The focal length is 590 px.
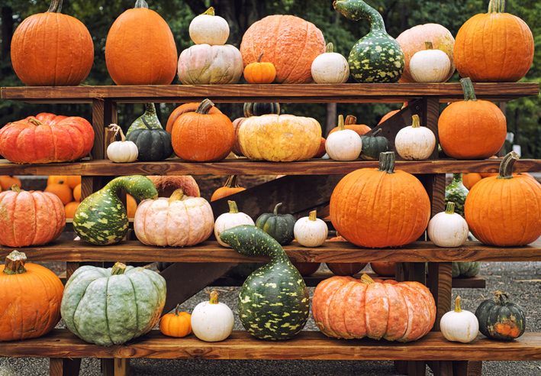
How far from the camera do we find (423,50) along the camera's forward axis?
3.94m

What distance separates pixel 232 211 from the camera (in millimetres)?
3646

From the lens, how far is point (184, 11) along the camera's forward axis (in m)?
12.9

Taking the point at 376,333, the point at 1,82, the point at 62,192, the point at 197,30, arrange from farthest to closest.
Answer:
1. the point at 1,82
2. the point at 62,192
3. the point at 197,30
4. the point at 376,333

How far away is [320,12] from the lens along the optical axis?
47.0 feet

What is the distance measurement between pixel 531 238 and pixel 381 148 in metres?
1.03

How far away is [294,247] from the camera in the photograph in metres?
3.54

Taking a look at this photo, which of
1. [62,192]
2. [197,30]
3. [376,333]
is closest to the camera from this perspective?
[376,333]

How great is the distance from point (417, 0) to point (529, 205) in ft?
37.7

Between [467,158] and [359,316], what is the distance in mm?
1253

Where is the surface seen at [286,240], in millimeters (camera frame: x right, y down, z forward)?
(98, 319, 3588)

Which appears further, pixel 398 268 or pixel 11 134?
pixel 398 268

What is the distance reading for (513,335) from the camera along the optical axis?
325 centimetres

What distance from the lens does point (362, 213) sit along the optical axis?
11.0 feet

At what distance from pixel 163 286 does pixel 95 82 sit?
31.7 ft

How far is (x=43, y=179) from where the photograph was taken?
27.3 feet

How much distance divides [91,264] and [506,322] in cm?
291

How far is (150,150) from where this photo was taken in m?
3.70

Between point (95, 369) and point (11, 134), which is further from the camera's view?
point (95, 369)

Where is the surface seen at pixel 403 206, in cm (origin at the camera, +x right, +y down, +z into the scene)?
(75, 10, 330)

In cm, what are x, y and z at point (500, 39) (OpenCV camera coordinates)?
(140, -90, 356)

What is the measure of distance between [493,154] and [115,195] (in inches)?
94.2

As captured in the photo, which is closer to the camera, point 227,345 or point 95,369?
point 227,345
